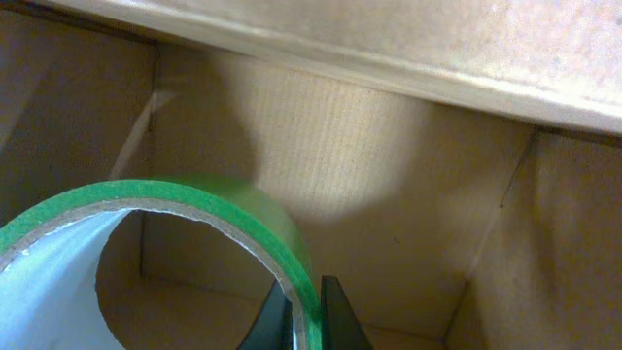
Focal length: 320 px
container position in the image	(389, 157)
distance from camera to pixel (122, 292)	157 mm
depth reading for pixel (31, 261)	80 mm
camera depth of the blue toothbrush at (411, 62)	blue toothbrush not found
